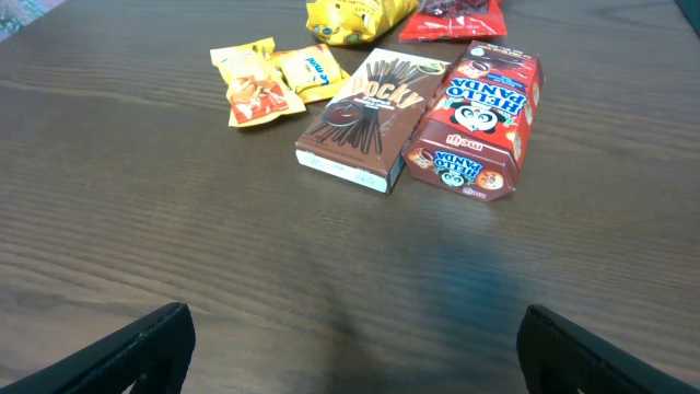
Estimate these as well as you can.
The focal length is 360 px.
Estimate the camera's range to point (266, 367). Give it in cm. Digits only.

19.6

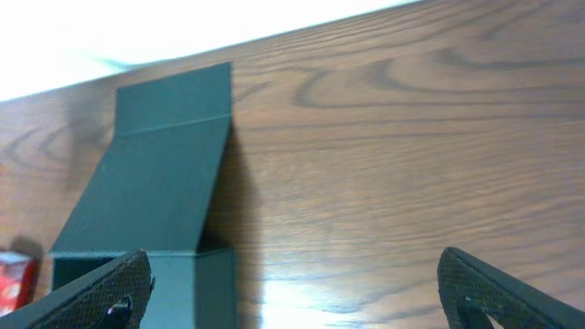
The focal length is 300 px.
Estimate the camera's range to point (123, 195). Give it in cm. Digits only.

36.3

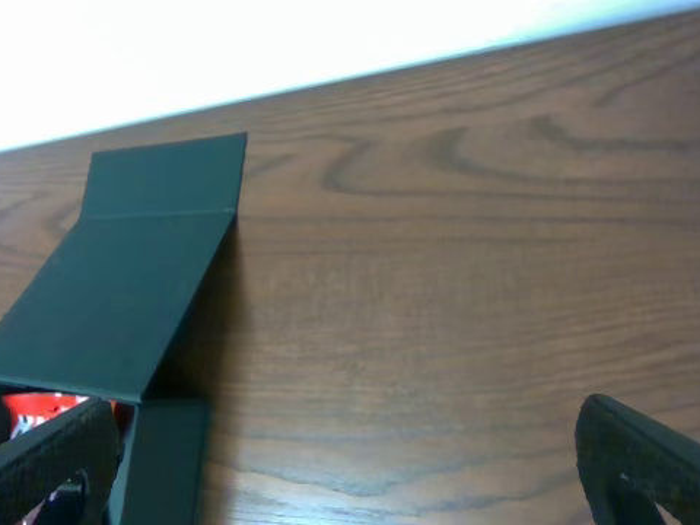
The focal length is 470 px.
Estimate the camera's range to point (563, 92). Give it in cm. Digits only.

34.9

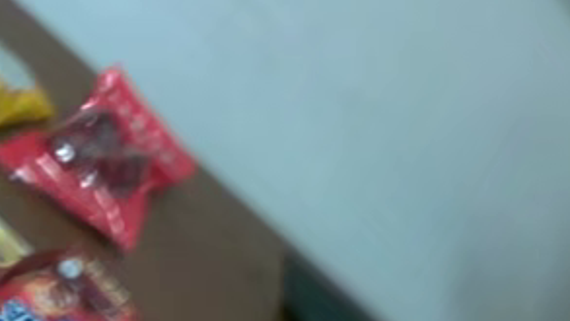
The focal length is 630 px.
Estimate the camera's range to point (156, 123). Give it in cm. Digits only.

52.9

